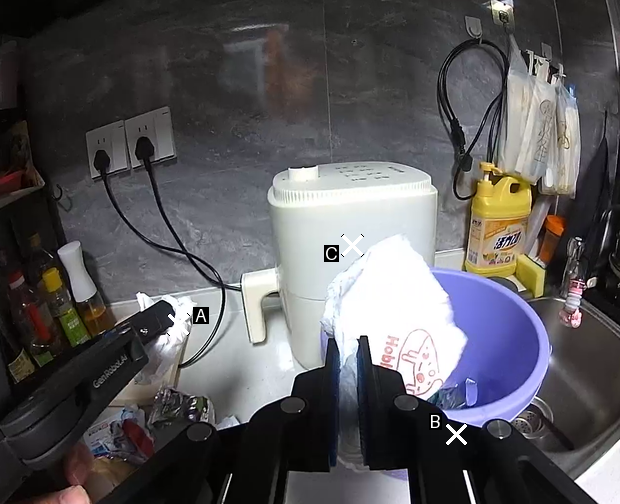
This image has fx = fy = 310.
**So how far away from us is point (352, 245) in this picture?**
31.1cm

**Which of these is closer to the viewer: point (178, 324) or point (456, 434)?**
Point (456, 434)

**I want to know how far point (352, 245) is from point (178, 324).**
18.9cm

